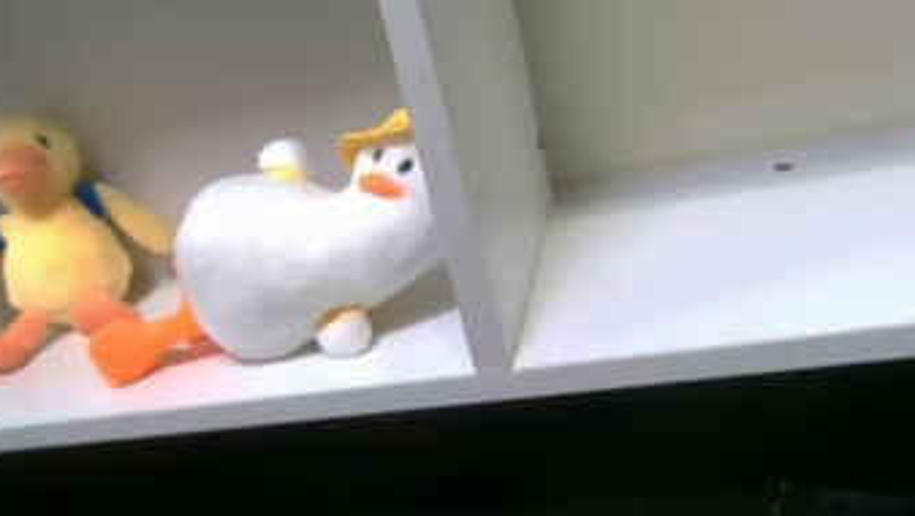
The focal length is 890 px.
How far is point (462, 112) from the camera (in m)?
0.305
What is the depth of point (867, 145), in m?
0.420
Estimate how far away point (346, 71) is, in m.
0.446
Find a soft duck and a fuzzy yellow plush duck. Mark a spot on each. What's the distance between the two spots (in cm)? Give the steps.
Soft duck: pixel (297, 251), depth ≈ 34.2 cm
Fuzzy yellow plush duck: pixel (55, 245), depth ≈ 45.4 cm
Difference in the image plane ≈ 13.9 cm
Depth difference = 45.4 − 34.2 = 11.2 cm
Straight-line distance = √(difference in the image plane² + depth difference²) = √(13.9² + 11.2²) = 17.9 cm
